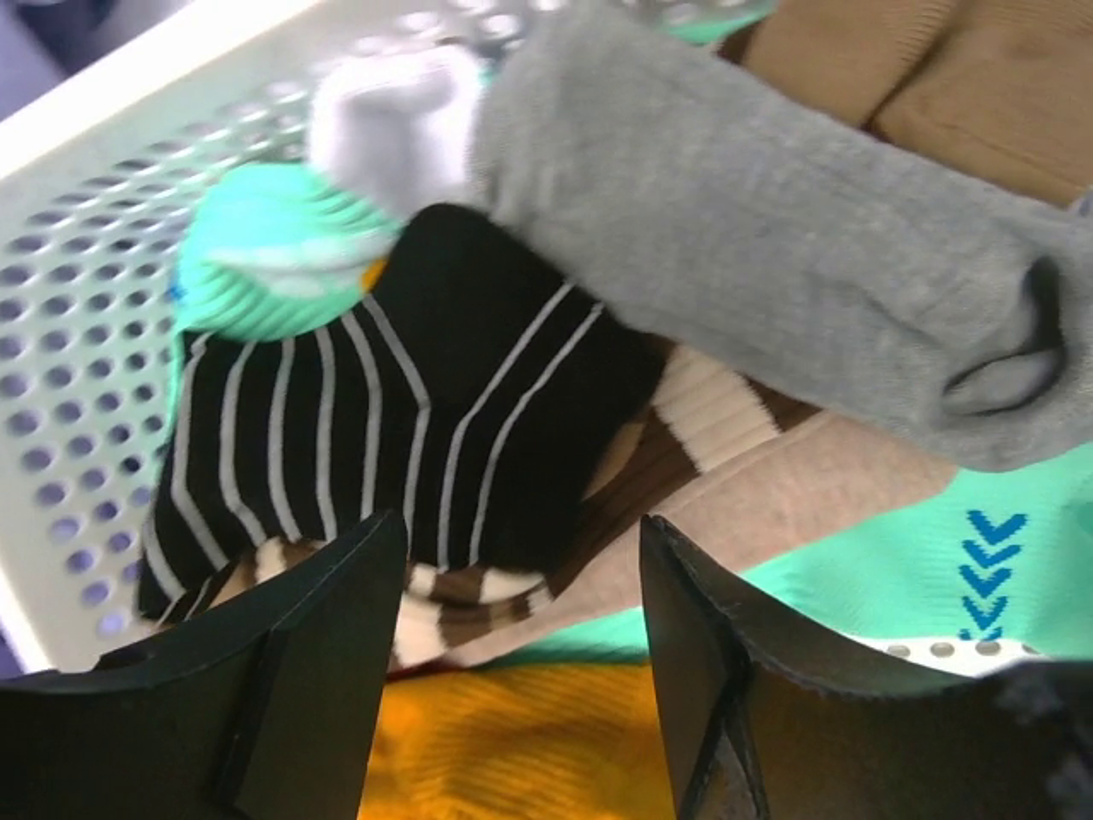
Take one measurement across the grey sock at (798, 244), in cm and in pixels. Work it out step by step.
Real size ≈ 5.4 cm
Endpoints: (742, 369), (850, 131)
Size in the image = √((850 - 742)² + (369 - 131)²) = 261 px
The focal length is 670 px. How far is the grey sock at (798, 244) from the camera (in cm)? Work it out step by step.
Distance from the camera = focal length × real size / size in the image = 670 × 5.4 / 261 = 13.9 cm
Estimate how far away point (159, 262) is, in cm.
21.2
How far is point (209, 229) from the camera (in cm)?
17.1
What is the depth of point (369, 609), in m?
0.116
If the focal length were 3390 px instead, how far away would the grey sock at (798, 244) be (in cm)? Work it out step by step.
Distance from the camera = focal length × real size / size in the image = 3390 × 5.4 / 261 = 70.1 cm
